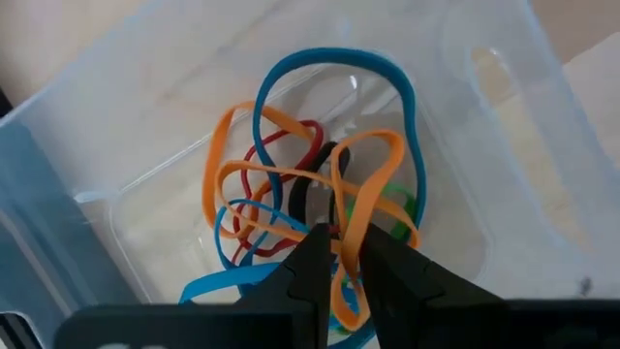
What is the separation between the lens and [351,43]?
0.14 metres

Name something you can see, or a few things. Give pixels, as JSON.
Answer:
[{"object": "orange rubber band", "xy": [346, 236]}]

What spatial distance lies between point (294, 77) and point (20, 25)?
0.535ft

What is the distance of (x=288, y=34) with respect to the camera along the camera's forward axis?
14.7 cm

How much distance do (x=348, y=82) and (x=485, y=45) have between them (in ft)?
0.20

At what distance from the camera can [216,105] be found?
15.8cm

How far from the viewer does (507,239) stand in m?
0.14

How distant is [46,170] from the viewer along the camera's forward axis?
7.07 inches

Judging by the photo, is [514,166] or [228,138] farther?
[228,138]

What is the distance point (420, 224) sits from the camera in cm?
14.6

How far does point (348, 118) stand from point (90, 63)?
14.5 centimetres

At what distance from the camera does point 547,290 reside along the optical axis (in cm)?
13.8

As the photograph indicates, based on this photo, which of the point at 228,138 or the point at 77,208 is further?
the point at 77,208

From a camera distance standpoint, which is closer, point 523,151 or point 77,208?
point 523,151

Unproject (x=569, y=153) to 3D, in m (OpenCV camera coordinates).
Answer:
(0.108, -0.010, 0.130)

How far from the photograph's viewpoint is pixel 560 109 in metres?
0.13

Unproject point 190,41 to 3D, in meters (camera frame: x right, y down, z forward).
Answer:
(-0.062, -0.069, 0.157)

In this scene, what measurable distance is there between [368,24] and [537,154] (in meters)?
0.09
